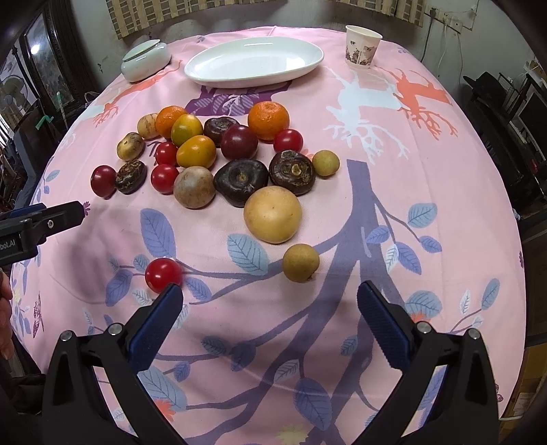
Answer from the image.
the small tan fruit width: 0.026 m
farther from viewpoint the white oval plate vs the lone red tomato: the white oval plate
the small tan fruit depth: 0.147 m
